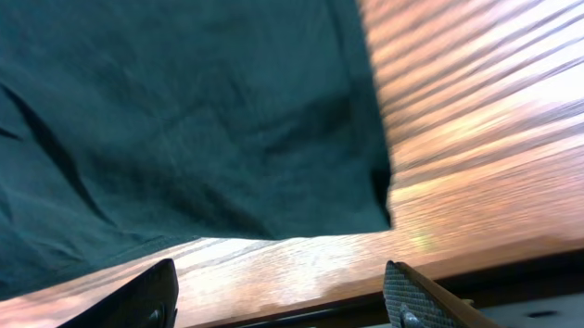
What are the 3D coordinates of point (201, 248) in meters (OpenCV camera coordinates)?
(-0.071, 0.067, 0.235)

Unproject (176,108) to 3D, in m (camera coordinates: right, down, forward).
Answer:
(-0.062, -0.030, 0.160)

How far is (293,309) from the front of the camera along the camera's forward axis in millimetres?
275

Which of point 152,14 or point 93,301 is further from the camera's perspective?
point 93,301

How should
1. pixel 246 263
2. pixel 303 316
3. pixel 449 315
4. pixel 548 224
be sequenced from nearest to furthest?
pixel 449 315 < pixel 548 224 < pixel 246 263 < pixel 303 316

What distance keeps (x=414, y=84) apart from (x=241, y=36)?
0.080m

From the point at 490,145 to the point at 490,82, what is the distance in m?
0.034

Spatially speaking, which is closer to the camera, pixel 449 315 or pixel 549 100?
pixel 449 315

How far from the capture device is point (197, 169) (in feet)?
0.604

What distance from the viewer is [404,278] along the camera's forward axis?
0.082m

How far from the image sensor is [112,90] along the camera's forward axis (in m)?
0.158

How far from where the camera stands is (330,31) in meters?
0.126

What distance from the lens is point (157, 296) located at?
78mm

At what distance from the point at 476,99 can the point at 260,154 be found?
0.109 meters

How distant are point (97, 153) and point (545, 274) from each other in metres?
0.298

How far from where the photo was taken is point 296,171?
174 millimetres

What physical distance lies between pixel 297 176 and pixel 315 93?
53 mm

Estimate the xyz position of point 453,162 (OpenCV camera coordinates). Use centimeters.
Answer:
(8.4, -0.1, 15.7)

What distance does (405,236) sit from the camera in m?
0.196

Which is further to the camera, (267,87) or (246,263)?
(246,263)

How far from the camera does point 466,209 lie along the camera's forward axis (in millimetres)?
175

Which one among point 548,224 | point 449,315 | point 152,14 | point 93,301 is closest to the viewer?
point 449,315

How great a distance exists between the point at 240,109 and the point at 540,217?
17.9cm
